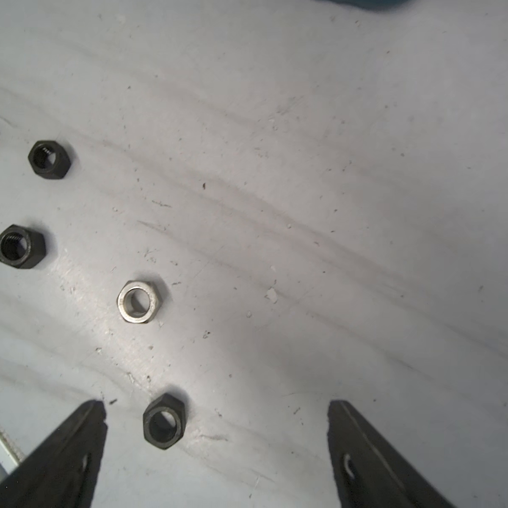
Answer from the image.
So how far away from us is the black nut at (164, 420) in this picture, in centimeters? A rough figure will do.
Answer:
Depth: 17cm.
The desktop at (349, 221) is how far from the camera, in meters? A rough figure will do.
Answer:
0.18m from the camera.
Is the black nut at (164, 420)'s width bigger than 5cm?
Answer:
no
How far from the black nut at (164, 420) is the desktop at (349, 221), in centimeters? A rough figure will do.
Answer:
I get 16cm.
